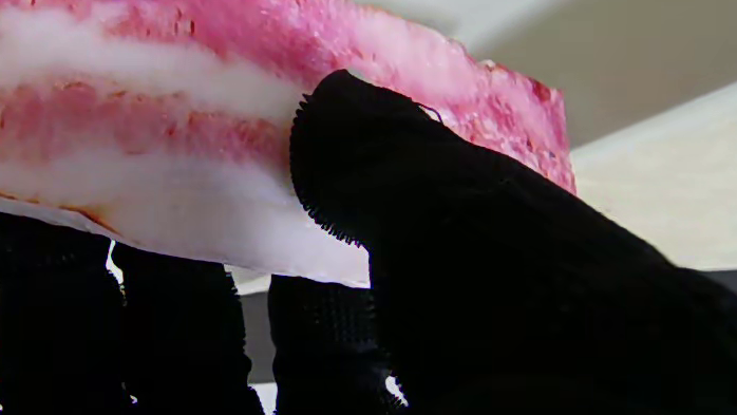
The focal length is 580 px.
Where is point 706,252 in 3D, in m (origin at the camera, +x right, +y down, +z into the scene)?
(0.234, 0.031, 0.479)

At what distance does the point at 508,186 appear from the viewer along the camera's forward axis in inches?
2.71

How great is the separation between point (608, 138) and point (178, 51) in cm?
12.3

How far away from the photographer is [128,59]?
0.087m

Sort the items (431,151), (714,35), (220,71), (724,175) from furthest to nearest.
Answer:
(724,175) → (714,35) → (220,71) → (431,151)

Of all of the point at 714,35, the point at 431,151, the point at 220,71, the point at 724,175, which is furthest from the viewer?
the point at 724,175

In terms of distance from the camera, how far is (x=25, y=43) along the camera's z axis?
0.079m

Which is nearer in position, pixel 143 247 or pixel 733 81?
pixel 143 247

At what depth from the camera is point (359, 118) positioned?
84mm

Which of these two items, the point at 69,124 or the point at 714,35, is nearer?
the point at 69,124

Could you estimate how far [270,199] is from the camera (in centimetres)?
10.2

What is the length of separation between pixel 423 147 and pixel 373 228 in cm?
1.2

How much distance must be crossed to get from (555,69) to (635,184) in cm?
18.1

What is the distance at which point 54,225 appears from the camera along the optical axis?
3.42 inches

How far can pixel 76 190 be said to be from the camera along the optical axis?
8.3 centimetres

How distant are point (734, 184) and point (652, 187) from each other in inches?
1.75

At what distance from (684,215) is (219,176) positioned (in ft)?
1.187

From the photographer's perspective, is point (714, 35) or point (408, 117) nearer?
point (408, 117)

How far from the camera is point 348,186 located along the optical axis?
0.259ft

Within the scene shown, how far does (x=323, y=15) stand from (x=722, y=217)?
36.2 centimetres

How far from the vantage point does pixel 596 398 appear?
55 mm

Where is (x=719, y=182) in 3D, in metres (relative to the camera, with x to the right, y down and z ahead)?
(0.175, -0.014, 0.345)

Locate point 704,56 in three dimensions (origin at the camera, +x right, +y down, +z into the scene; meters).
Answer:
(0.077, -0.036, 0.156)
